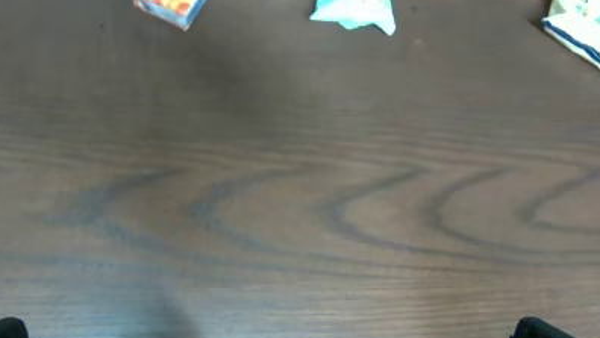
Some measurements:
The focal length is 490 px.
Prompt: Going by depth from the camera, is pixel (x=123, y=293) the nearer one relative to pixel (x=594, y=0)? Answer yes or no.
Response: Yes

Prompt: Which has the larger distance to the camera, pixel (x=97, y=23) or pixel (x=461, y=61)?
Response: pixel (x=461, y=61)

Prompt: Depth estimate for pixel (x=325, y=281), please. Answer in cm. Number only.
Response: 41.6

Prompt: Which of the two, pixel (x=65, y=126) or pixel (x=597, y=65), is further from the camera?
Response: pixel (x=597, y=65)

